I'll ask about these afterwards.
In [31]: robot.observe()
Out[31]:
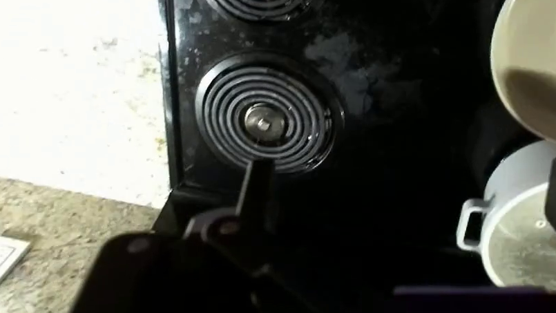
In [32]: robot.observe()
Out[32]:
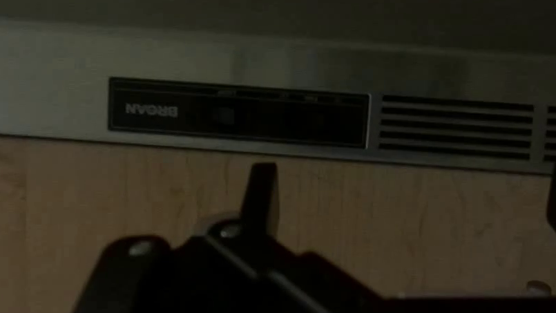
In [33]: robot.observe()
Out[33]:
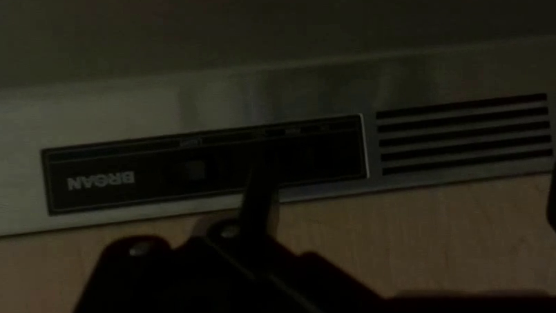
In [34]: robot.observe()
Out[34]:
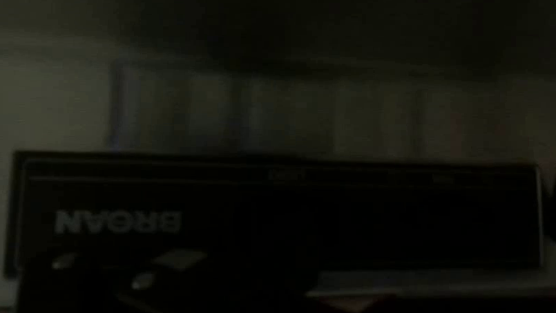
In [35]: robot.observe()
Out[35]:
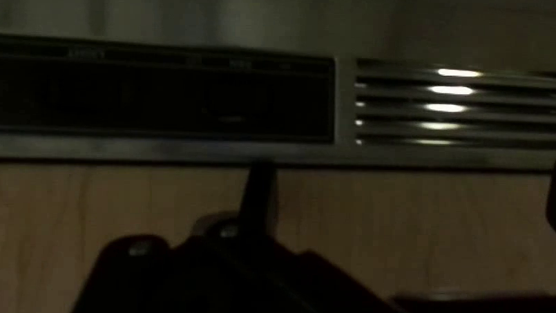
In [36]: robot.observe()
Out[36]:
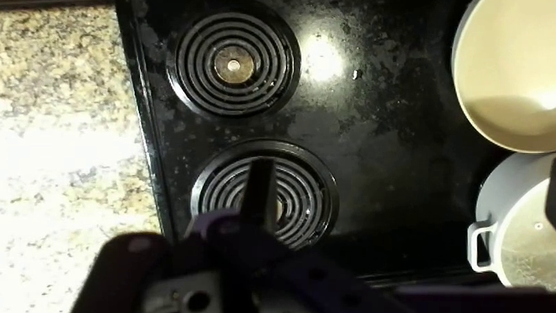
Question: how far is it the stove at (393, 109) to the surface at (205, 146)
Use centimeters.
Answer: approx. 28.1 centimetres

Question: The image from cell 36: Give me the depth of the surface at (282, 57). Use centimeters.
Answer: approx. 69.7 centimetres

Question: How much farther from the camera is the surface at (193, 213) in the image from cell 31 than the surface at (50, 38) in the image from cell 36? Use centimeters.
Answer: 14.6 centimetres

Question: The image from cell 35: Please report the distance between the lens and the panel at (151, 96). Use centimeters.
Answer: approx. 16.2 centimetres

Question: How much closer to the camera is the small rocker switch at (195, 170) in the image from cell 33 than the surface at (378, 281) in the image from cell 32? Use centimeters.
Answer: 5.2 centimetres

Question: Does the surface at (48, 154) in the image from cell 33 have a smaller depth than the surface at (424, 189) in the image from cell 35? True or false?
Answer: false

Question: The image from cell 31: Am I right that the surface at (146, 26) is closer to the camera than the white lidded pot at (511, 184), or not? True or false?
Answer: false

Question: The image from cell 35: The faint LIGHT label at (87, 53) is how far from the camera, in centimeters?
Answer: approx. 16.0 centimetres

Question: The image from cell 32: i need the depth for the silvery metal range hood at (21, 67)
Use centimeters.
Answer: approx. 29.1 centimetres

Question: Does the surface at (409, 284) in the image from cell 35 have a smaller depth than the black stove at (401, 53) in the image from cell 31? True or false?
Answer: true

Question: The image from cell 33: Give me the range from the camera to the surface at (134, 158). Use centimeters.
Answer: approx. 23.4 centimetres

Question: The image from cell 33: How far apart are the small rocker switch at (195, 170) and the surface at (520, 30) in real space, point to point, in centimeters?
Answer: approx. 15.9 centimetres

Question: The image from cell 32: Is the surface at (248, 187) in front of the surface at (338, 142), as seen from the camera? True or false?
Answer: true

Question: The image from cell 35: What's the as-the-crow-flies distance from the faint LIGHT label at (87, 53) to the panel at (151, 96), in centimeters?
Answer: approx. 2.3 centimetres

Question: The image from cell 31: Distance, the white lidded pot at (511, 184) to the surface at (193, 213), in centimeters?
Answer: approx. 50.7 centimetres

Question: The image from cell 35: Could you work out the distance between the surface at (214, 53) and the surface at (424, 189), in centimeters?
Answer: approx. 8.4 centimetres

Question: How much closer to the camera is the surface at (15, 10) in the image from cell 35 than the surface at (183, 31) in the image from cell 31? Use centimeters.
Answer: 55.9 centimetres

